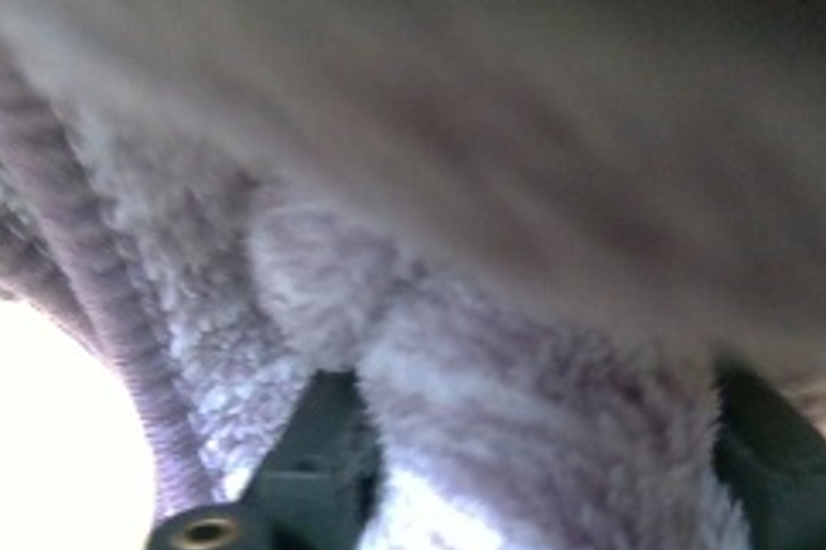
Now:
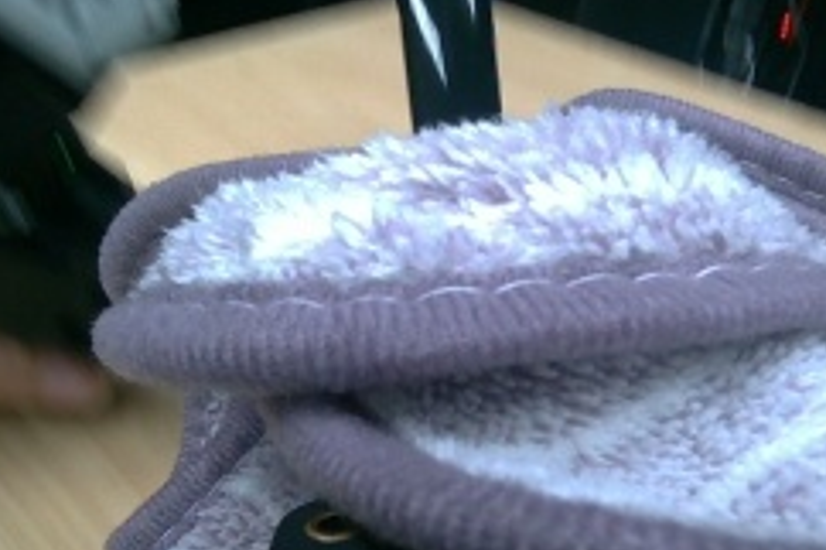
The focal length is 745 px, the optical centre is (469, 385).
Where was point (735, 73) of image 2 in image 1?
out of view
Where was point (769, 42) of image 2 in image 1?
out of view
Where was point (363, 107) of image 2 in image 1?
out of view
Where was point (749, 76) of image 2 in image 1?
out of view
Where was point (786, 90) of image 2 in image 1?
out of view
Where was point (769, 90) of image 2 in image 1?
out of view
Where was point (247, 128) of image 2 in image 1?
out of view
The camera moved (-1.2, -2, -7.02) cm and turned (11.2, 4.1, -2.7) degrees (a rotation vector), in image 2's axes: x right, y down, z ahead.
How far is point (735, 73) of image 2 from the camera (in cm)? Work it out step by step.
Match in image 1: out of view, so can't triangulate
Depth by eye ≈ 170.3 cm
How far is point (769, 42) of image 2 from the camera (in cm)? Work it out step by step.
Match in image 1: out of view, so can't triangulate
Depth by eye ≈ 169.6 cm
